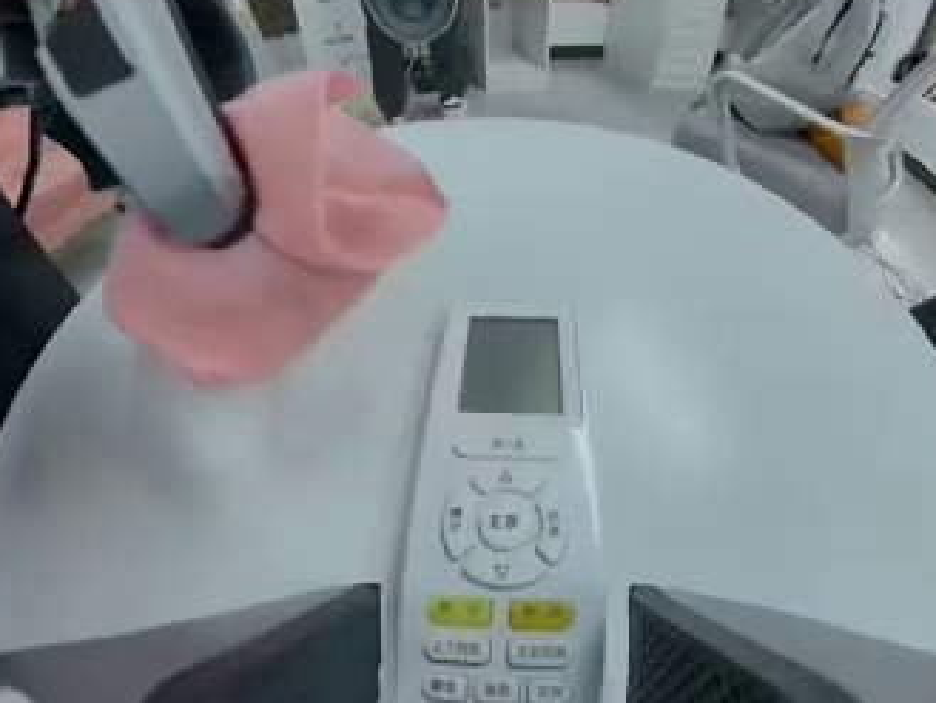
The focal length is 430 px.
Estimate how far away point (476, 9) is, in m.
1.544
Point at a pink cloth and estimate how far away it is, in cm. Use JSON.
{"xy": [345, 200], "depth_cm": 10.5}
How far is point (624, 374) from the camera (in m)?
0.159
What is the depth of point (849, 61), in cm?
59.2
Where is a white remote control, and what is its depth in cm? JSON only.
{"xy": [502, 599], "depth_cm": 10.0}
